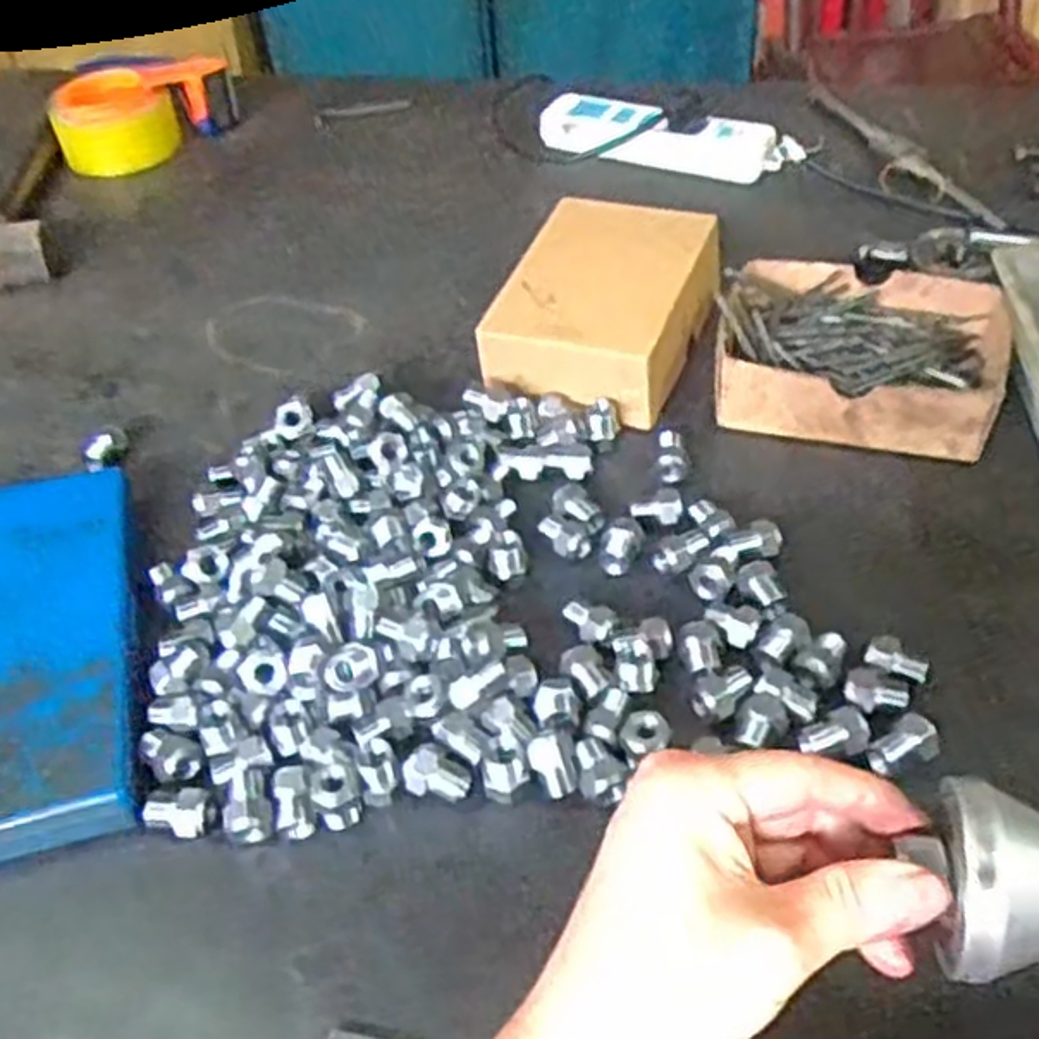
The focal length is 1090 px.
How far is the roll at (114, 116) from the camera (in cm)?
103.1
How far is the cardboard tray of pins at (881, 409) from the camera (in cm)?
70.2
